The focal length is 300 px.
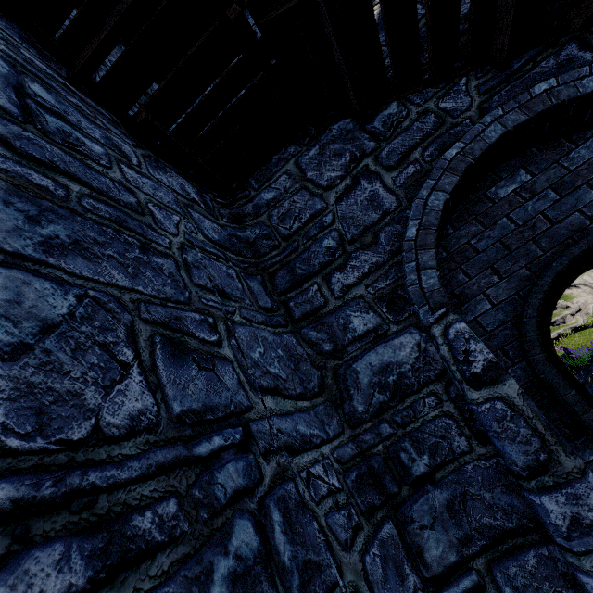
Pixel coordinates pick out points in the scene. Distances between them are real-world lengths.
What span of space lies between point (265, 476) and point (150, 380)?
89 centimetres

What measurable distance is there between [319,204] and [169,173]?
185 cm

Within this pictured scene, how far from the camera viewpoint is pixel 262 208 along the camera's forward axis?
4246 mm

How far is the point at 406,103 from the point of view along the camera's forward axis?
3609mm

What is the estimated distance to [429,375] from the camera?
9.37ft

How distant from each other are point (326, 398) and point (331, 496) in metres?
0.95

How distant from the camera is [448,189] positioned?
10.1ft

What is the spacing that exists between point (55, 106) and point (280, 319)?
2695 millimetres

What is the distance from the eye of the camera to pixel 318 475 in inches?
87.3

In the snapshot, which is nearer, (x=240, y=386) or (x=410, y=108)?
(x=240, y=386)

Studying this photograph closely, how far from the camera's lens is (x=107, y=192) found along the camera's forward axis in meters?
2.22

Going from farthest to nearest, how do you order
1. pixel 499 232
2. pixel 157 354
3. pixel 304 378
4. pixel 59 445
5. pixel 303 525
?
1. pixel 499 232
2. pixel 304 378
3. pixel 303 525
4. pixel 157 354
5. pixel 59 445

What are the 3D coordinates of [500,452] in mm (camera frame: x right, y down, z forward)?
(1651, 1262, 2396)

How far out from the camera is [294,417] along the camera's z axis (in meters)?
2.45

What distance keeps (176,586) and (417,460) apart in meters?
2.34

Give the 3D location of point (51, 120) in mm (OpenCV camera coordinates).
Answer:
(-1806, -1294, 2186)

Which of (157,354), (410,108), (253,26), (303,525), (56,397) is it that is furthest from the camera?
(253,26)

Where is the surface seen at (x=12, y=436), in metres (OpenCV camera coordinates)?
(-0.90, 0.45, 0.94)

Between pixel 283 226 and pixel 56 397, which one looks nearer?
pixel 56 397

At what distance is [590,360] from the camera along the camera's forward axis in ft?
42.4

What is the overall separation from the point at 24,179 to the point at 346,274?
2799 mm

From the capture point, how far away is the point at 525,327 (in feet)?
9.59

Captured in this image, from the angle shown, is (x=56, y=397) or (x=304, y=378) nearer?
(x=56, y=397)
